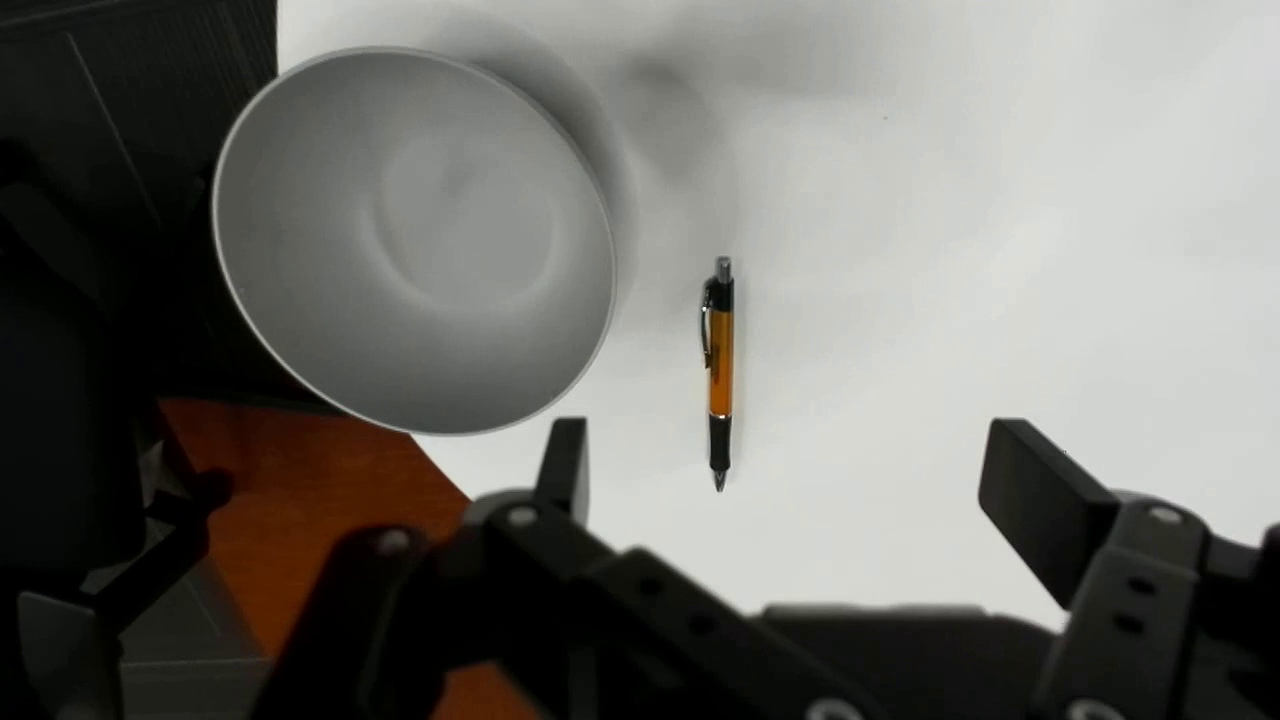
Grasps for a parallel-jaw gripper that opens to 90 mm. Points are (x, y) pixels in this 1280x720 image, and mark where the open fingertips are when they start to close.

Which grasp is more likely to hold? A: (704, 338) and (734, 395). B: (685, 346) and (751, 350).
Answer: B

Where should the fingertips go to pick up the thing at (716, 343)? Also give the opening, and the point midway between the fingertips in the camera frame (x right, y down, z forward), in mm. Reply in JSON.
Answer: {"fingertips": [[688, 379], [753, 377]], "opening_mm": 35, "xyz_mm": [40, 8, 396]}

